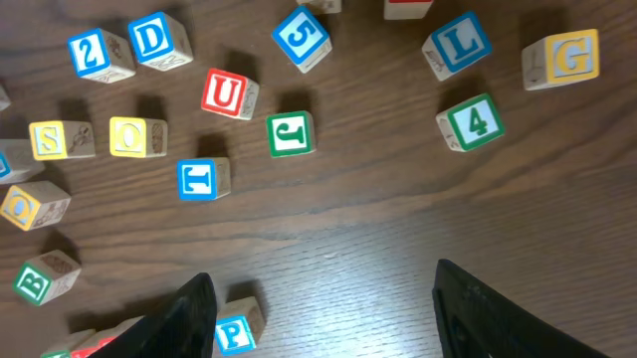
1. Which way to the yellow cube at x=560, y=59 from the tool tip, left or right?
Right.
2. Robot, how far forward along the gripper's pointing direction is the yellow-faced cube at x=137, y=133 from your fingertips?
0.163 meters.
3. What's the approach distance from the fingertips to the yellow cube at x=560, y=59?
0.145 meters.
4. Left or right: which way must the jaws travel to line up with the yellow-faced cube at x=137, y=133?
Left.
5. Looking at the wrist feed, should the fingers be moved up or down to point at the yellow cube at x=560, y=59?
Up.
